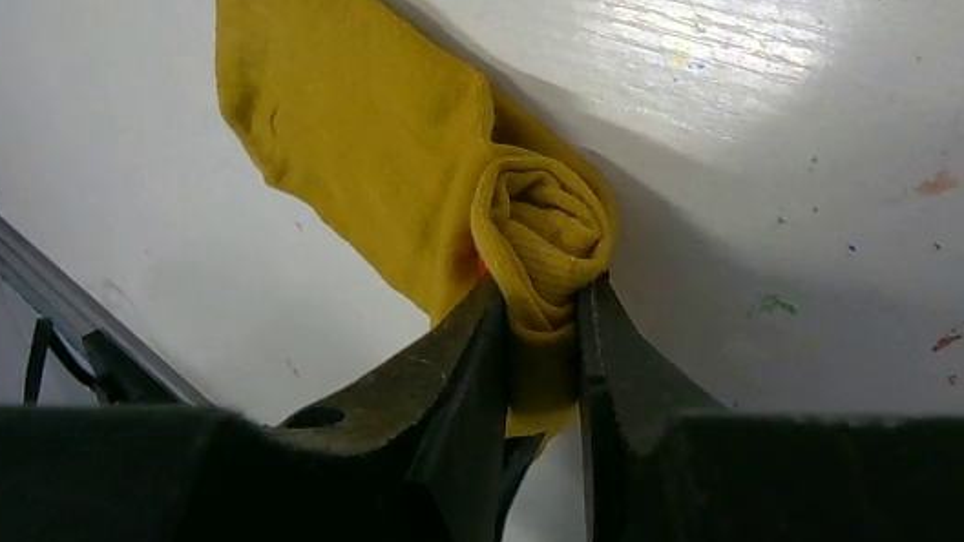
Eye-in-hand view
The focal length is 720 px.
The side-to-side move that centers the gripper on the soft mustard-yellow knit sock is 5.0 cm left.
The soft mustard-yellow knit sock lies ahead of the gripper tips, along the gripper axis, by 5.3 cm.
